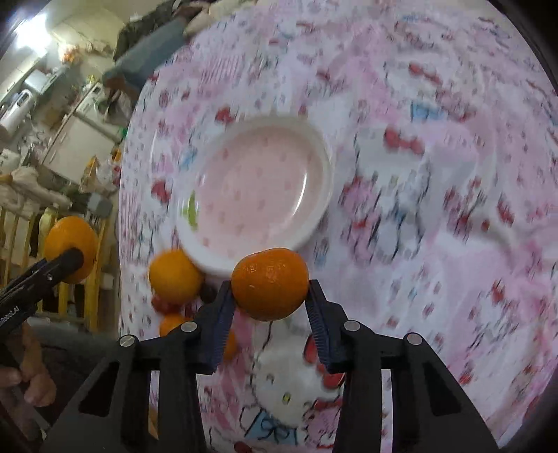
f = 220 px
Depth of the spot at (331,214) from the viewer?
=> Roughly 191 mm from the viewpoint.
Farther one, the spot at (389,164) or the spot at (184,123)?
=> It would be the spot at (184,123).
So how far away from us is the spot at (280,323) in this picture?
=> Maybe 184 mm.
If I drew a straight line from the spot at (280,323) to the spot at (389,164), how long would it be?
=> Roughly 179 mm.
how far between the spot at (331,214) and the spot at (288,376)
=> Just about 151 mm.
